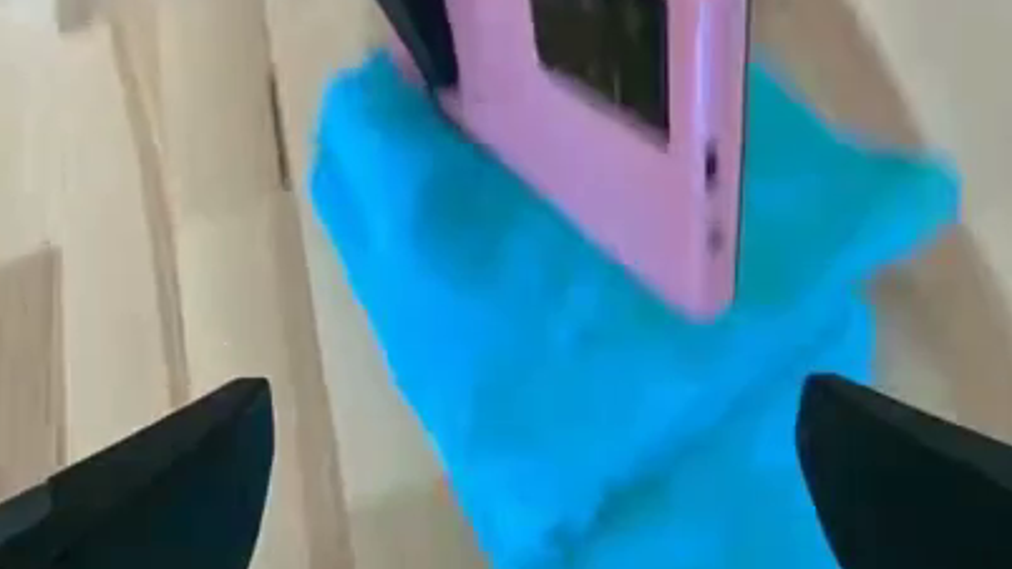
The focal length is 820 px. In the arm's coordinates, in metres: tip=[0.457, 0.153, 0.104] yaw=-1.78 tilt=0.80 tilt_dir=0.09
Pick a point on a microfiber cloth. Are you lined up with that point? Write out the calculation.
Microfiber cloth: at (605, 411)
Going straight down, the gripper lands at: (633, 506)
Error right in the picture: about -0.005 m
Error up in the picture: about 0.022 m
Picture right, in the arm's axes = (cos(yaw), sin(yaw)) = (cos(-1.78), sin(-1.78)) = (-0.208, -0.978)
Picture up, in the arm's axes = (-sin(yaw), cos(yaw)) = (0.978, -0.208)
Move = error right * picture right + error up * picture up = -0.005 * (-0.208, -0.978) + 0.022 * (0.978, -0.208) = (0.023, 0.000) m
New position = tip + move = (0.457, 0.153) + (0.023, 0.000) = (0.480, 0.153) m
Length of the move = sqrt(0.023^2 + 0.000^2) = 0.023 m
Lined up (within 0.02 m)? 0.023 >= 0.02, so no
